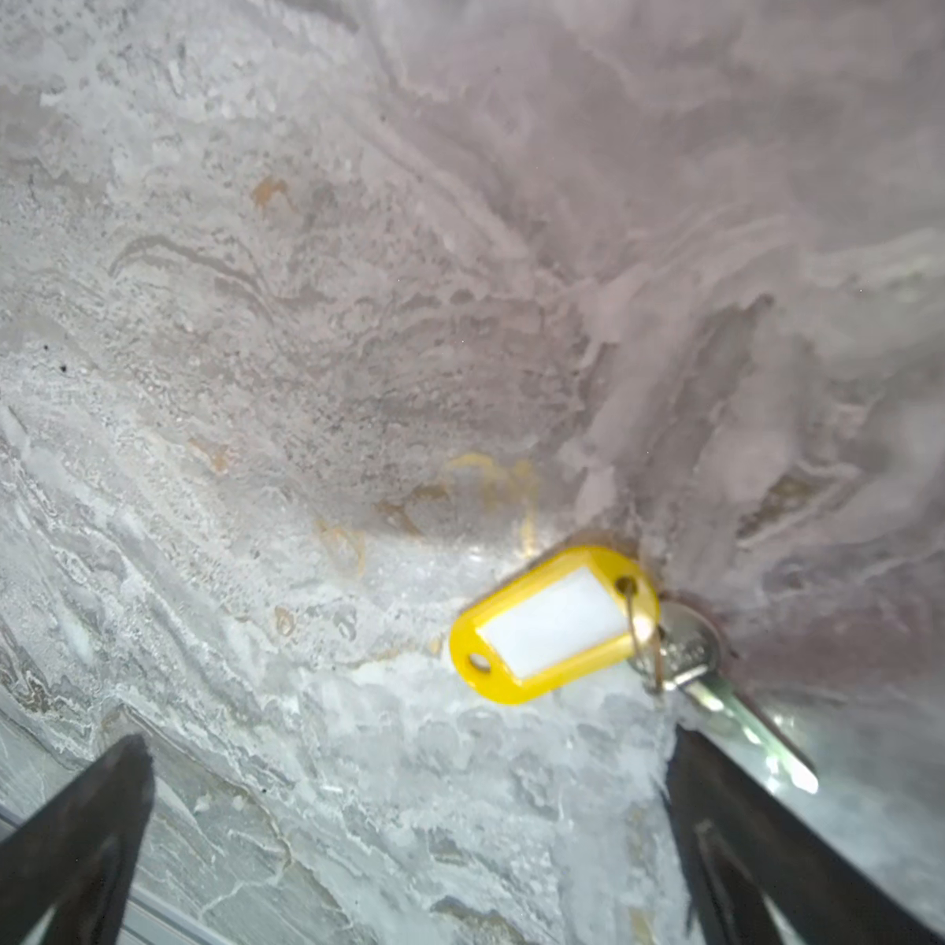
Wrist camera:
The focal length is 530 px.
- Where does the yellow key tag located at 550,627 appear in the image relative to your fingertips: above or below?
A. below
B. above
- B.
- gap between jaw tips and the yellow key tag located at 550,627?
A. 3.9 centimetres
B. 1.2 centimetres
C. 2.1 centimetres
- A.
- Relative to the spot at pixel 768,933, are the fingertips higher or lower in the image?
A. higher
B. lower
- A.
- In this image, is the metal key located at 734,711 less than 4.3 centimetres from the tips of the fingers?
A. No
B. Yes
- A.
